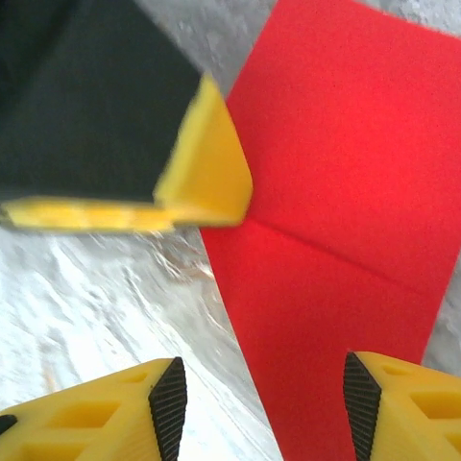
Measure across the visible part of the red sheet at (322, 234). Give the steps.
Actual span ≈ 15.7 cm
Edges: (264, 403), (398, 19)
Span in the image = √((398 − 264)² + (403 − 19)²) = 407 px
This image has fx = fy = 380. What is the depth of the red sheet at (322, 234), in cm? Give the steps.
Depth = focal length × actual span ÷ span in the image = 380 × 15.7 ÷ 407 = 14.7 cm
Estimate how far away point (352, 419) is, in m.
0.091
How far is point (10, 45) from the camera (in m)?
0.077
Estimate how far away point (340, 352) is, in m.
0.124
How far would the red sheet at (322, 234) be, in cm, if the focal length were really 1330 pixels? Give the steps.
Depth = focal length × actual span ÷ span in the image = 1330 × 15.7 ÷ 407 = 51.3 cm
